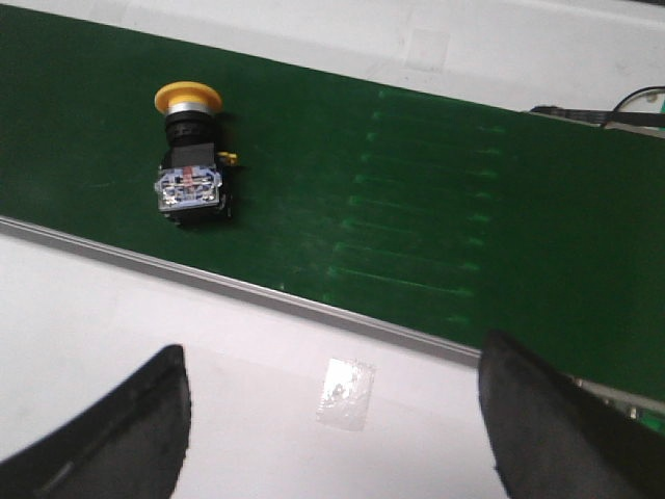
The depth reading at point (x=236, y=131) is 32.5 cm.
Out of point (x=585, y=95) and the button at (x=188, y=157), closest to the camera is the button at (x=188, y=157).
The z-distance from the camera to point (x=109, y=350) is 35.1 cm.
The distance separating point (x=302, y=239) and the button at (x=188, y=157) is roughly 8.1 cm.
